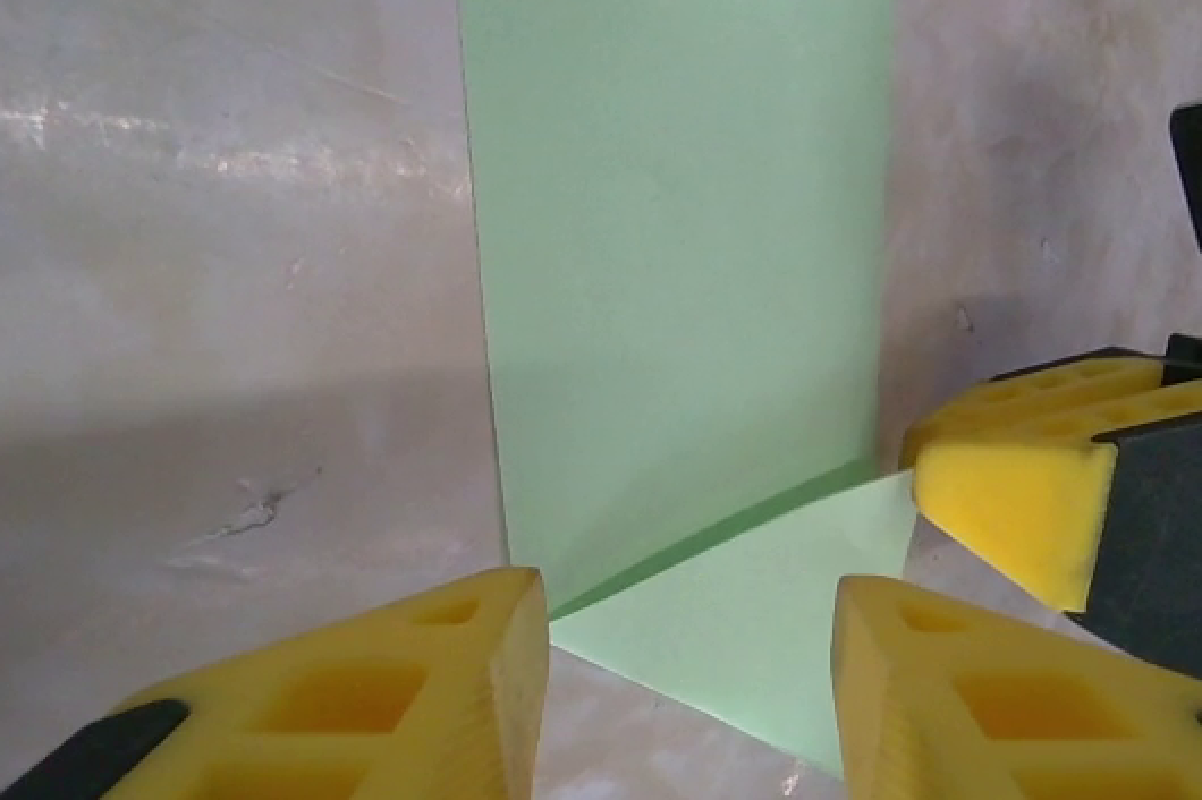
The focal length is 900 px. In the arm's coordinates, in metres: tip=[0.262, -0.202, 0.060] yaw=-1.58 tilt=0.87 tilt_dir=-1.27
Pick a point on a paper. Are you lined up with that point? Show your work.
Paper: pixel (681, 125)
Going straight down, the gripper lands at: (438, 484)
Error right in the image ≈ 0.048 m
Error up in the image ≈ 0.048 m
Image right, in the arm's axes = (cos(yaw), sin(yaw)) = (cos(-1.58), sin(-1.58)) = (-0.009, -1.000)
Image up, in the arm's axes = (-sin(yaw), cos(yaw)) = (1.000, -0.009)
Move = error right × image right + error up × image up = 0.048 × (-0.009, -1.000) + 0.048 × (1.000, -0.009) = (0.048, -0.048) m
Goal = tip + move = (0.262, -0.202) + (0.048, -0.048) = (0.310, -0.250) m
Length of the move = √(0.048² + (-0.048)²) = 0.068 m
Lined up (within 0.02 m)? 0.068 ≥ 0.02, so no
